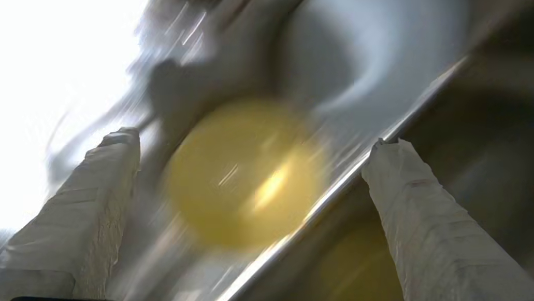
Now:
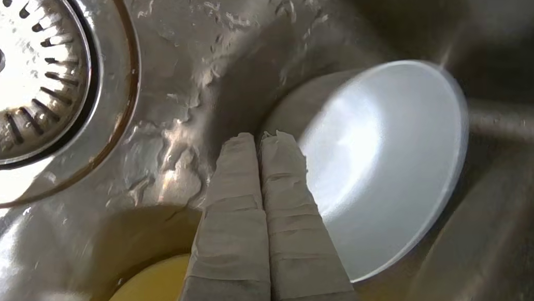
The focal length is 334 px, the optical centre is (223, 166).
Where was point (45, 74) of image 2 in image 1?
out of view
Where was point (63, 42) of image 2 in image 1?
out of view
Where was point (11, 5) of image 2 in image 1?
out of view
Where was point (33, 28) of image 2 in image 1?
out of view
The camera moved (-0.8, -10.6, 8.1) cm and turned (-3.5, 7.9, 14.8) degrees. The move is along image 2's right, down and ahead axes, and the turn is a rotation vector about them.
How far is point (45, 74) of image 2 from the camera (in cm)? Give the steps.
Same point in image 1: out of view, so can't triangulate
Depth by eye ≈ 14.2 cm
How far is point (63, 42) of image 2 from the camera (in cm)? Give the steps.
Same point in image 1: out of view, so can't triangulate
Depth by eye ≈ 14.0 cm
